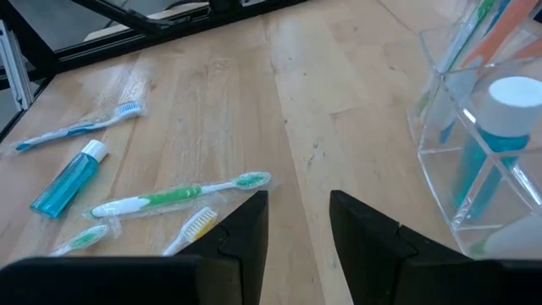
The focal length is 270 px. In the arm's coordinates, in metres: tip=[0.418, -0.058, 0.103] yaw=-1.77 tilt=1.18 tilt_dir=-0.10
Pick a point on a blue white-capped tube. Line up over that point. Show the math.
Blue white-capped tube: pixel (491, 135)
Going straight down, the gripper lands at: (324, 289)
Error right in the image ≈ 0.102 m
Error up in the image ≈ 0.043 m
Image right, in the arm's axes = (cos(yaw), sin(yaw)) = (cos(-1.77), sin(-1.77)) = (-0.198, -0.980)
Image up, in the arm's axes = (-sin(yaw), cos(yaw)) = (0.980, -0.198)
Move = error right × image right + error up × image up = 0.102 × (-0.198, -0.980) + 0.043 × (0.980, -0.198) = (0.022, -0.108) m
Target = tip + move = (0.418, -0.058) + (0.022, -0.108) = (0.440, -0.166) m
Distance to move = √(0.022² + (-0.108)²) = 0.110 m
Already lined up (within 0.02 m)? 0.110 ≥ 0.02, so no
